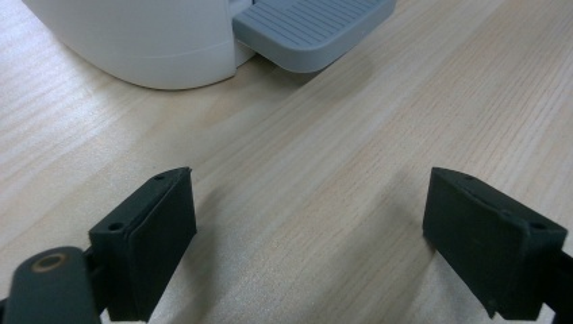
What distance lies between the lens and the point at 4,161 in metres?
0.118

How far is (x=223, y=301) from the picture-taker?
0.094 meters

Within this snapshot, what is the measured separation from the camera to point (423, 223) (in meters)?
0.105

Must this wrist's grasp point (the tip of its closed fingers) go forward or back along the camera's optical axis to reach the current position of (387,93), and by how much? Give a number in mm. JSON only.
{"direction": "forward", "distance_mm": 25}

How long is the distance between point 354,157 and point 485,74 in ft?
0.283

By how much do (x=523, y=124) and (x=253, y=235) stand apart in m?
0.129

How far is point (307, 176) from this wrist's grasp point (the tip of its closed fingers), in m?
0.004

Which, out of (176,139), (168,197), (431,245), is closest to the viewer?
(168,197)

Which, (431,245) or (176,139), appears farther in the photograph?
(176,139)

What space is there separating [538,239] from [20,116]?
7.29 inches

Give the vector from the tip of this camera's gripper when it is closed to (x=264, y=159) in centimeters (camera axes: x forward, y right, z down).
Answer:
(0.7, -1.9, -0.8)

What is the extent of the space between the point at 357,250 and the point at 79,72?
0.153m

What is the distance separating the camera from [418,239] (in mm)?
105

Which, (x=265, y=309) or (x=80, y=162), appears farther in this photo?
(x=80, y=162)

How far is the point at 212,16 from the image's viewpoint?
0.107 metres

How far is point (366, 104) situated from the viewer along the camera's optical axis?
5.34 inches

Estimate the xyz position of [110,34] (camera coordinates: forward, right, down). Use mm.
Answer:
(110, -66, -48)

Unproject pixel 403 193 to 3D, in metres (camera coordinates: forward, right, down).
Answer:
(0.114, 0.045, 0.012)

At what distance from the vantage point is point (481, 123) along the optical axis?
13.1 centimetres

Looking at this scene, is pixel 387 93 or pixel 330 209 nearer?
pixel 330 209

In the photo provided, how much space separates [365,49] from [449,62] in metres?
0.043

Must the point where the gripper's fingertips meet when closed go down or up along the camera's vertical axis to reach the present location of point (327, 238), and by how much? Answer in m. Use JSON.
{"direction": "down", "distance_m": 0.020}

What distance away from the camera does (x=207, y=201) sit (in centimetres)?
11.1

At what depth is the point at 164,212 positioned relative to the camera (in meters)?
0.073

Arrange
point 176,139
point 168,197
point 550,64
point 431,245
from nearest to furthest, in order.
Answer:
point 168,197
point 431,245
point 176,139
point 550,64

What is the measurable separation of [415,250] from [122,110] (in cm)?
13.5

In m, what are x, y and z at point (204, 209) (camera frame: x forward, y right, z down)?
(0.110, -0.031, 0.018)
